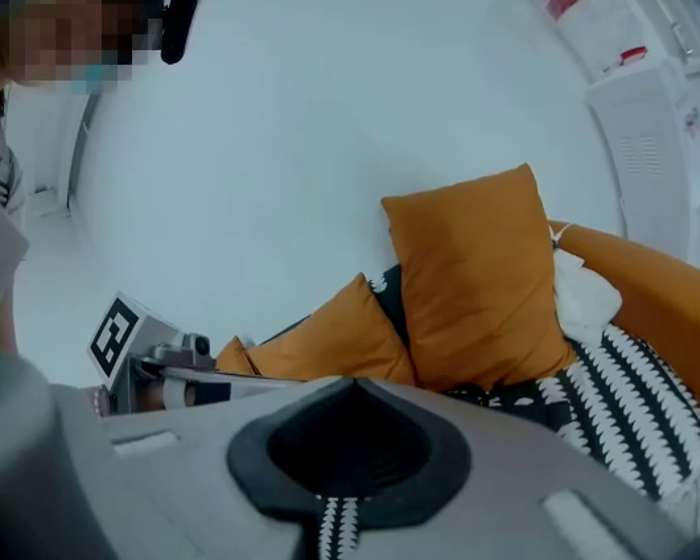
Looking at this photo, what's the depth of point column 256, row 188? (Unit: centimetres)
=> 58.7 cm
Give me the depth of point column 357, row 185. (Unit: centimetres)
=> 53.6 cm
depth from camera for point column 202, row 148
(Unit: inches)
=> 21.9 in
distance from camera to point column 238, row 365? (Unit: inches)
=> 30.2 in
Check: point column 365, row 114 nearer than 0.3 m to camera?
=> no
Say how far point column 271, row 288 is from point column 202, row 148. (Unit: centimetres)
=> 59.3 cm
